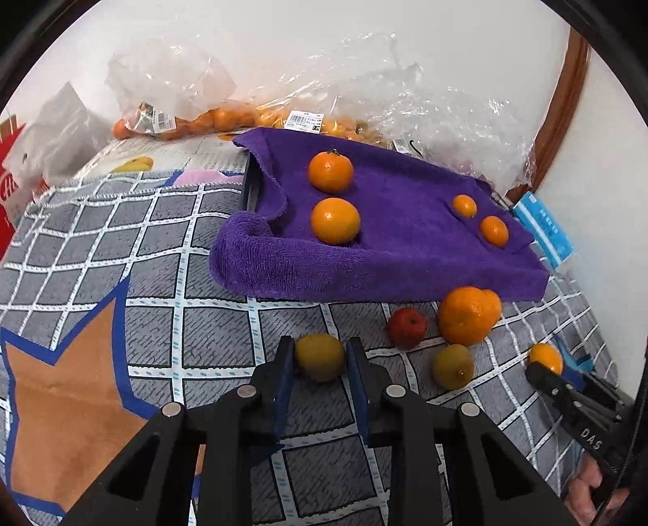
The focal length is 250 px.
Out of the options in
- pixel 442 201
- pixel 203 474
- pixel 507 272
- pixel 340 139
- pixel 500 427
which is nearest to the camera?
pixel 203 474

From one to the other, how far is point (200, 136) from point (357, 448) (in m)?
0.38

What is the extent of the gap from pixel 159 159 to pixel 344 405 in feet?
1.00

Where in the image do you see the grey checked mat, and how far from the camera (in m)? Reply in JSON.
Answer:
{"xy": [162, 243], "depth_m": 0.145}

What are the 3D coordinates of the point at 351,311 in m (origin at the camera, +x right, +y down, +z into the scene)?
(0.019, 0.018, 0.148)

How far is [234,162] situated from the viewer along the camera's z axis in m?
0.24

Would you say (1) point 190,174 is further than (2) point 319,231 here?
Yes

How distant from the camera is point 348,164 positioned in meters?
0.21

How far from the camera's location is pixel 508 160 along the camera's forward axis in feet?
1.29

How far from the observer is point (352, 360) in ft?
0.33

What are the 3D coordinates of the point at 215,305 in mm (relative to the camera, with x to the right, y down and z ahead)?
(-57, 13, 128)

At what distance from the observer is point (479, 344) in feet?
0.51

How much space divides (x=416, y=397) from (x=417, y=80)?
0.51 metres

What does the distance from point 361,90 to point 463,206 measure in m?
0.25

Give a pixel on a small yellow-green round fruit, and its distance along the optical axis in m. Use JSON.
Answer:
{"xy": [320, 356], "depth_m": 0.108}

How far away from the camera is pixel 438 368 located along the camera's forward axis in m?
0.12

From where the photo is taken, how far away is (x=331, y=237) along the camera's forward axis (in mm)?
165

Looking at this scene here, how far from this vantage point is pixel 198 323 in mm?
118

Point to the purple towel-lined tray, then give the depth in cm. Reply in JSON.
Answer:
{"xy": [385, 259], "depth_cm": 13.5}

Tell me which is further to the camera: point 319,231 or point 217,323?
point 319,231
